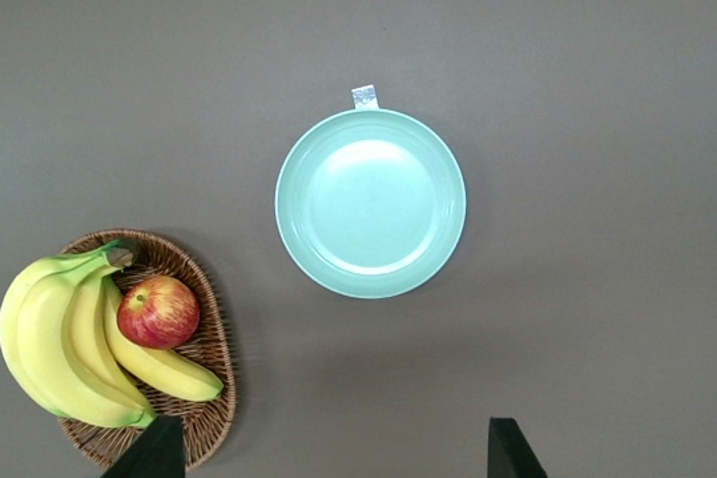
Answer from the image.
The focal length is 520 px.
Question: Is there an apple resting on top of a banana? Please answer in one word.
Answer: Yes

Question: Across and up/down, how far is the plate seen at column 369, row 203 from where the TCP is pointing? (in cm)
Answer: Right: 0.9 centimeters, up: 6.0 centimeters.

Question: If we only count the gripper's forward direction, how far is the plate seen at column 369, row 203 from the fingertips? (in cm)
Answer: Roughly 39.4 centimeters.

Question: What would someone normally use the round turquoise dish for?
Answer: It is normally used for serving or eating food.

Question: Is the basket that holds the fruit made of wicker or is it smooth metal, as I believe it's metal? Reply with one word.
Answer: Wicker

